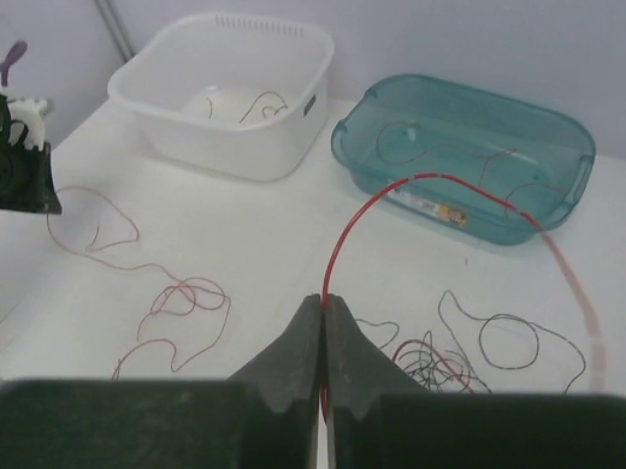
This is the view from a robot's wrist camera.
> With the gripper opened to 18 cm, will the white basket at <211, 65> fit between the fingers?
no
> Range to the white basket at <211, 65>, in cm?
92 cm
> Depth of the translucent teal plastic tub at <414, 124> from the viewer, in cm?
85 cm
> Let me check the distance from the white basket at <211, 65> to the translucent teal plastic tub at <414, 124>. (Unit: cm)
42 cm
